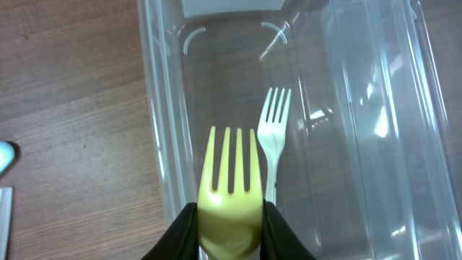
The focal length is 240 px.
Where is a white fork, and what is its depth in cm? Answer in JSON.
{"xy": [271, 126], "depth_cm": 22.4}
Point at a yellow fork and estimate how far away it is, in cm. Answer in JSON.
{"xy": [228, 210], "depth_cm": 9.1}
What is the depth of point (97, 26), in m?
0.212
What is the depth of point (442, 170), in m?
0.241
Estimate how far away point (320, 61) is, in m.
0.232
